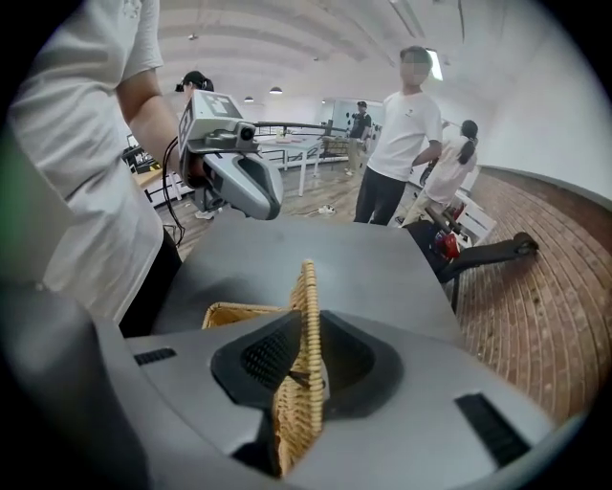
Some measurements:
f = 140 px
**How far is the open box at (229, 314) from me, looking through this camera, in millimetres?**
It's about 204 mm away.

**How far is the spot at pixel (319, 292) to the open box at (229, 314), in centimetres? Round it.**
I get 21 cm.

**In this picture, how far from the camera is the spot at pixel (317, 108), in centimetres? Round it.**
Roughly 443 cm from the viewpoint.

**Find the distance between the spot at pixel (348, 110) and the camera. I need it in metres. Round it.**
I'd estimate 4.57 m.

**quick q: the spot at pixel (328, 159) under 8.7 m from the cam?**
yes

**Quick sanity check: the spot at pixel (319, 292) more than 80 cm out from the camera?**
no

